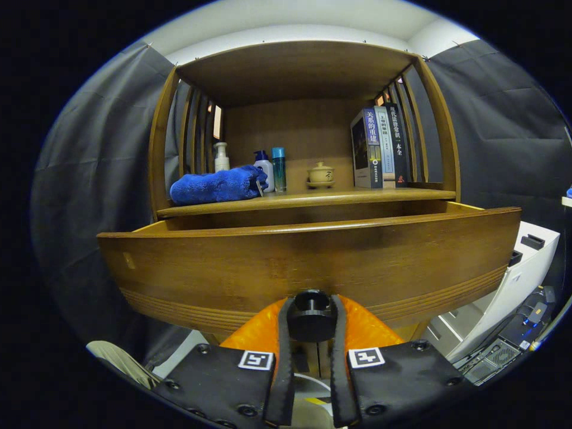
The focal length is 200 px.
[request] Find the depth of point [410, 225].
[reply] 12.8 centimetres
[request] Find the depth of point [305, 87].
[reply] 45.5 centimetres
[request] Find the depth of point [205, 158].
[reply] 46.8 centimetres
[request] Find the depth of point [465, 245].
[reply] 12.3 centimetres
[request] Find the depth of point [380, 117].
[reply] 37.2 centimetres
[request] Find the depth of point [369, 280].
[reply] 13.7 centimetres
